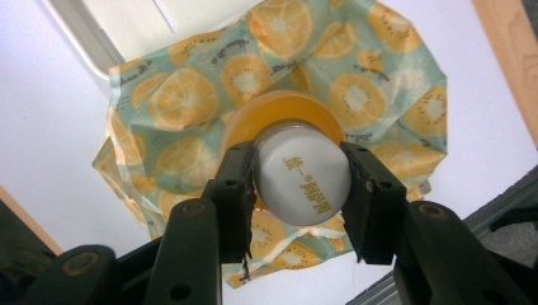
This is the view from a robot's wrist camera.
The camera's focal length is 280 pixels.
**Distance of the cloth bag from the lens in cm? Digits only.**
18.7

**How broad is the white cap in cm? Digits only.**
3.2

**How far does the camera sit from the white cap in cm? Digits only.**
9.2

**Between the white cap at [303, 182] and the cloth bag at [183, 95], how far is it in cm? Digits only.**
12.7

